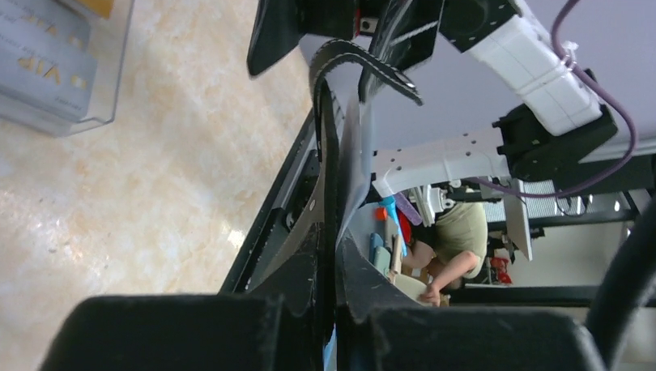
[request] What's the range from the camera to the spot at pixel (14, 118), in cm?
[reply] 25.8 centimetres
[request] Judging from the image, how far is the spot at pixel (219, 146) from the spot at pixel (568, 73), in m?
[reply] 0.413 metres
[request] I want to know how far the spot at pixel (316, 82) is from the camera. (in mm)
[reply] 125 millimetres
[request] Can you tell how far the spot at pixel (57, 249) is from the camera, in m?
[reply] 0.276 metres
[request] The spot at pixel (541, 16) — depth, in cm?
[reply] 59.9 centimetres
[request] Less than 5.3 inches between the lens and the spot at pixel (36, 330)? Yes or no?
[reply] no
